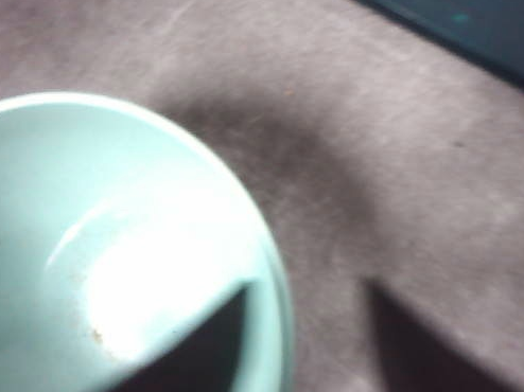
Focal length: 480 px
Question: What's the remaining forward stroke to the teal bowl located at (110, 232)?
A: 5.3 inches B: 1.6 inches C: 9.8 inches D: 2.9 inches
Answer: B: 1.6 inches

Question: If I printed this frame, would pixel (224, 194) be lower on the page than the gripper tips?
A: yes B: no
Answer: B: no

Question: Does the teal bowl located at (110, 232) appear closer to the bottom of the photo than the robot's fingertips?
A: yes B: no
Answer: B: no

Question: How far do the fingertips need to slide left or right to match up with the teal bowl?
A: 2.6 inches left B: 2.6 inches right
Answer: A: 2.6 inches left

